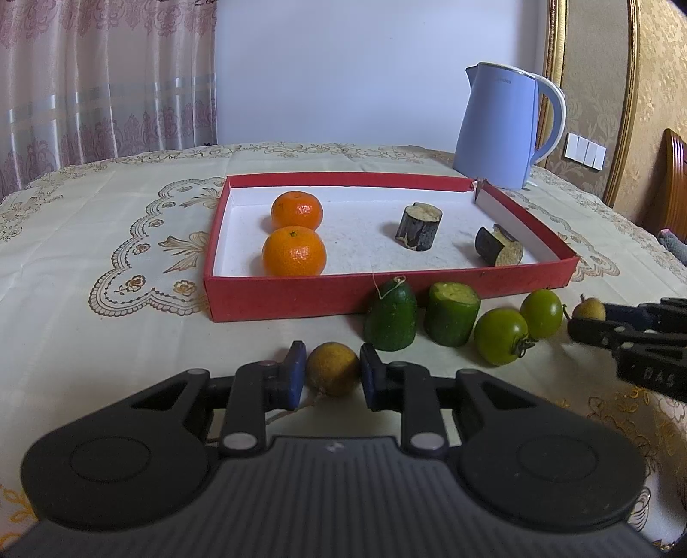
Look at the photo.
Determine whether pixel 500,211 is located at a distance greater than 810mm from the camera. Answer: no
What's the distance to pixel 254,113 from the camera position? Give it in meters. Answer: approximately 1.147m
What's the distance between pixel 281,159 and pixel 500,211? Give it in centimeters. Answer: approximately 35.1cm
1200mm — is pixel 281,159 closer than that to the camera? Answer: yes
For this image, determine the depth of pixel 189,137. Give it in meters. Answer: approximately 1.135m
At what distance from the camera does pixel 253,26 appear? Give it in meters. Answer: approximately 0.939m
